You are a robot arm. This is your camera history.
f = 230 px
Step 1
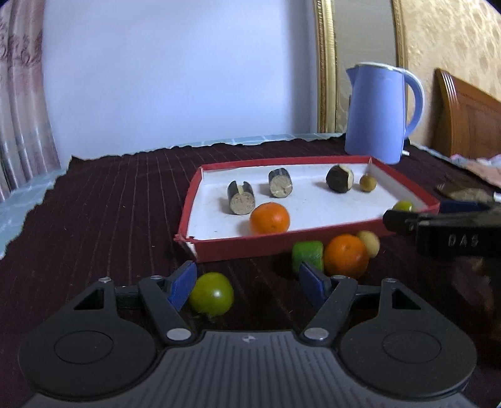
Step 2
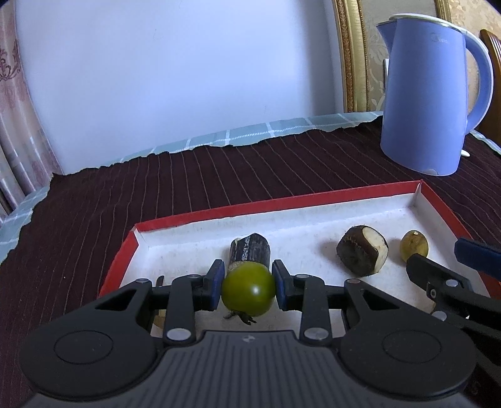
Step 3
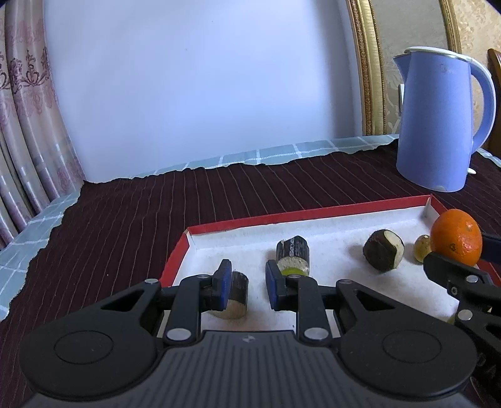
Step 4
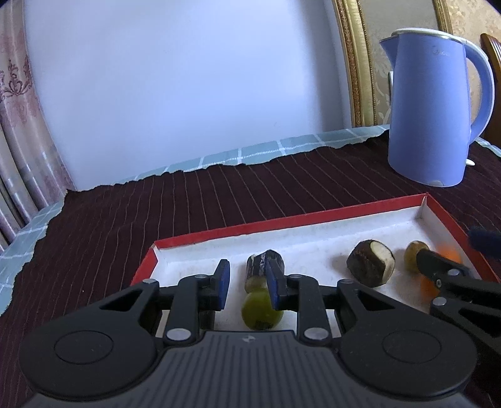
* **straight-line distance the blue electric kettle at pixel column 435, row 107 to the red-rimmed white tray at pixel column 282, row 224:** 26.9 cm
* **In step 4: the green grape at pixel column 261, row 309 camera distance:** 15.8 cm
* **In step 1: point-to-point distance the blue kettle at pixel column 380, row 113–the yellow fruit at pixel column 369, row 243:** 37.5 cm
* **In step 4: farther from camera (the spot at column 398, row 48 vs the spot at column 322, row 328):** the spot at column 398, row 48
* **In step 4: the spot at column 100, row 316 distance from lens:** 6.0 cm
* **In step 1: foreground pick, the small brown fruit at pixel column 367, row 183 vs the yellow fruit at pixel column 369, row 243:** the yellow fruit
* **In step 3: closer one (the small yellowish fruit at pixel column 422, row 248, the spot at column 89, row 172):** the small yellowish fruit at pixel column 422, row 248
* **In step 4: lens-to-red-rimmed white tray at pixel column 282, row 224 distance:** 22.8 cm
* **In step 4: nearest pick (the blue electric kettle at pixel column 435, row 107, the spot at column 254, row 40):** the blue electric kettle at pixel column 435, row 107
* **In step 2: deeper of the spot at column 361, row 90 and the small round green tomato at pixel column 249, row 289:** the spot at column 361, row 90
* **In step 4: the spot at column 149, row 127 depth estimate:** 75.2 cm
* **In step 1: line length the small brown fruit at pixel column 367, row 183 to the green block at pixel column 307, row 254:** 20.7 cm
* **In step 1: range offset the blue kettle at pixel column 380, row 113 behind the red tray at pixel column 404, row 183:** 11.9 cm
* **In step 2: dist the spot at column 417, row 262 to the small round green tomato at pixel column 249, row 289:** 11.1 cm
